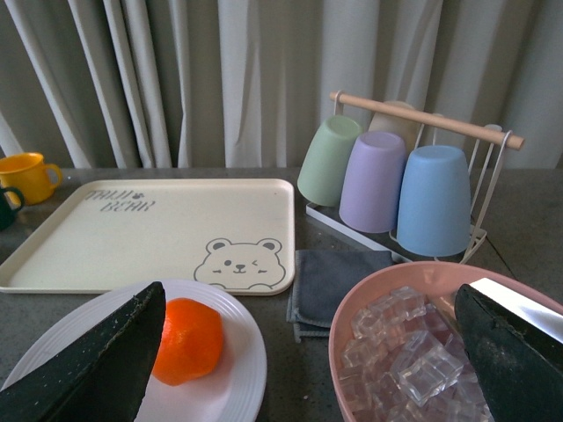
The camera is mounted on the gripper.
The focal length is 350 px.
Query: How far does the folded grey cloth near [325, 272] lie from the point of view of this shot? Use centimeters. Number only.
Result: 42.7
Query: The spot at pixel [169, 356] is how far from the camera? Use centimeters. Number only.
Result: 27.6
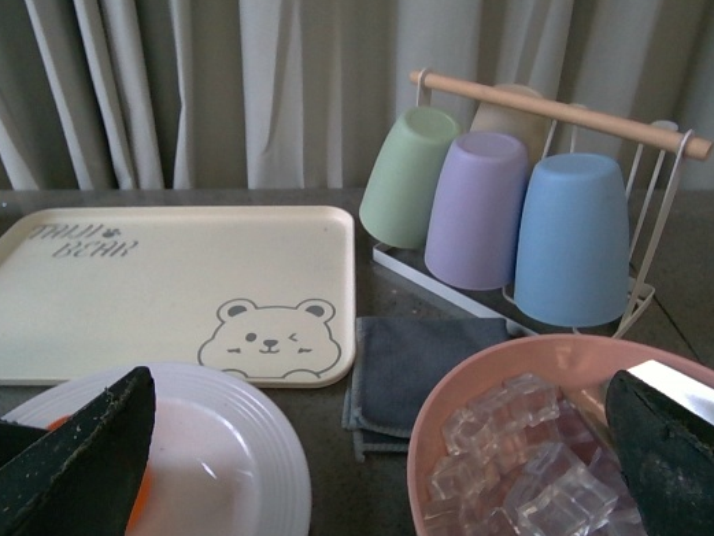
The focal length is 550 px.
Query: How far does the plate near [241, 477] lie from the point of view of this shot? Use centimeters. Number only.
Result: 32.5
Query: The spot at pixel [370, 202] is how far from the camera? Use centimeters. Number only.
Result: 48.6
